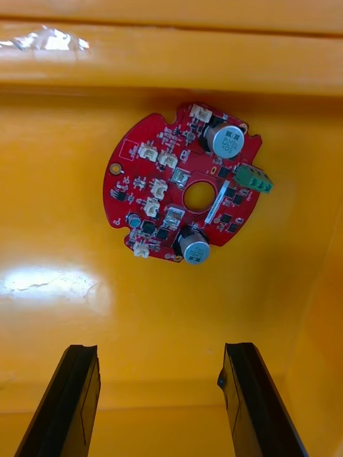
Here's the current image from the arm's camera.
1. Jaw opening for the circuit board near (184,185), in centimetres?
9.2 centimetres
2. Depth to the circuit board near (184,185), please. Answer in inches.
6.0 inches
